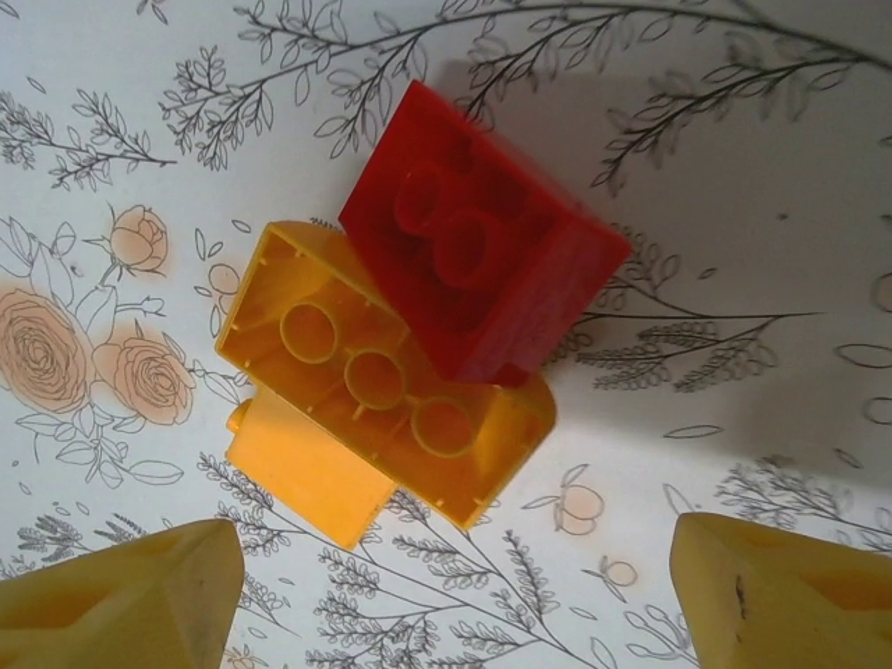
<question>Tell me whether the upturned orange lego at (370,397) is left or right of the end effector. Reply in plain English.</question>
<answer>Left, judging by the image.</answer>
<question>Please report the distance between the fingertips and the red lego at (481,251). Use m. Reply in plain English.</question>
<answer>Roughly 0.049 meters.</answer>
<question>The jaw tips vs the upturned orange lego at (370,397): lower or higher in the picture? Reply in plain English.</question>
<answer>The jaw tips are lower in the picture.</answer>
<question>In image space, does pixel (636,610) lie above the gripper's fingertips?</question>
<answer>No.</answer>
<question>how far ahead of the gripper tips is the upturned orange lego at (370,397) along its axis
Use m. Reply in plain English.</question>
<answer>About 0.023 meters.</answer>
